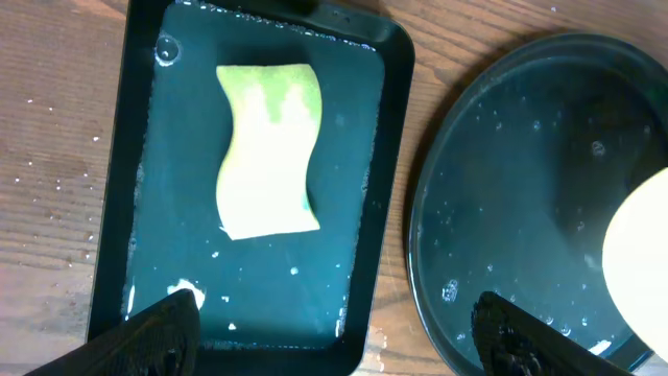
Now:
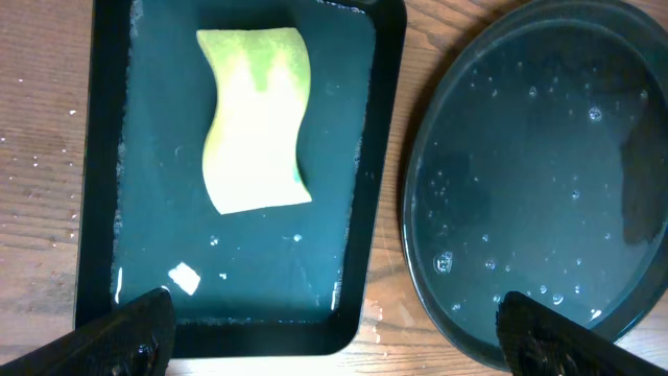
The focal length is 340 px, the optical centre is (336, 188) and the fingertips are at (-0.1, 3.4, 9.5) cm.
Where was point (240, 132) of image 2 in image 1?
[253, 161]
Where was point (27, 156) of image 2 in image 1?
[51, 179]
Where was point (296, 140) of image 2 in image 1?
[306, 169]
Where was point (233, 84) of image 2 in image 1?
[248, 115]
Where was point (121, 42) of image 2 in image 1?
[147, 74]
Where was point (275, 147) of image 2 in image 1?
[285, 176]
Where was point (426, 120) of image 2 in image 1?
[432, 151]
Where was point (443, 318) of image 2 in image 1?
[447, 346]
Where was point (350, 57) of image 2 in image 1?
[359, 91]
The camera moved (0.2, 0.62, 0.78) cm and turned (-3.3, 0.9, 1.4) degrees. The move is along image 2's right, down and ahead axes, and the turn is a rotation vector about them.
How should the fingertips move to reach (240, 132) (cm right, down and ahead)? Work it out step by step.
Match in image 1: (253, 161)
Lens distortion: small
Without the rotation = (253, 161) rotated by (3.3, -0.9, -1.4) degrees = (246, 143)
Parallax in y = 143 - 132 = 11 px
Pixels from centre = 143 - 188 = -45 px
Depth = (focal length · move down - pixels from centre · move ahead) / parallax = (340 · 0.62 - (-45) · 0.78) / 11 = (210.8 - (-35.1)) / 11 = 245.9 / 11 = 22.4 cm
Right of the camera = (x - centre x) · depth / focal length = (240 - 336) · 22.4 / 340 = -6.3 cm
Down from the camera = (y - centre y) · depth / focal length = (132 - 188) · 22.4 / 340 = -3.7 cm
From the fingertips = (right, down, depth) - fingertips = (-6.3, -3.7, 22.4) - (-0.1, 3.4, 9.5) = (-6.2, -7.1, 12.9) cm
If I closed now, would that point be between the fingertips? no
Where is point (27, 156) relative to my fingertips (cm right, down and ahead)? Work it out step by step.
Match in image 1: (51, 179)
Lens distortion: small
Without the rotation = (51, 179) rotated by (3.3, -0.9, -1.4) degrees = (41, 166)
Parallax in x = 41 - 27 = 14 px
Pixels from centre = 41 - 336 = -295 px
Depth = (focal length · move right - pixels from centre · move ahead) / parallax = (340 · 0.2 - (-295) · 0.78) / 14 = (68 - (-230.1)) / 14 = 298.1 / 14 = 21.3 cm
Right of the camera ≈ -19.6 cm
Down from the camera ≈ -2.1 cm
From the fingertips = (right, down, depth) - fingertips = (-19.6, -2.1, 21.3) - (-0.1, 3.4, 9.5) = (-19.5, -5.5, 11.8) cm
If I closed now, would that point be between the fingertips? no
